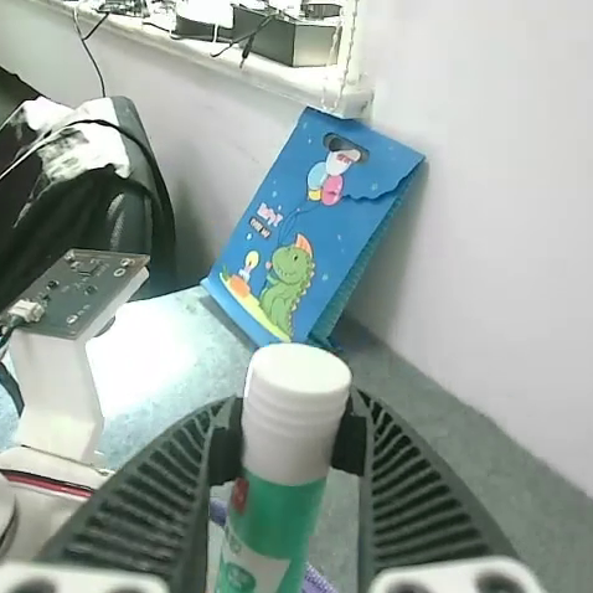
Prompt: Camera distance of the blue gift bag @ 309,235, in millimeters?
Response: 604 millimeters

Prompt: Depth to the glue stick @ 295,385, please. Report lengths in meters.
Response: 0.115 meters

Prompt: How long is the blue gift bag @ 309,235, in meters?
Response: 0.264 meters

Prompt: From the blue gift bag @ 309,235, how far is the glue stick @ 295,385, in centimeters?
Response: 49.7 centimeters

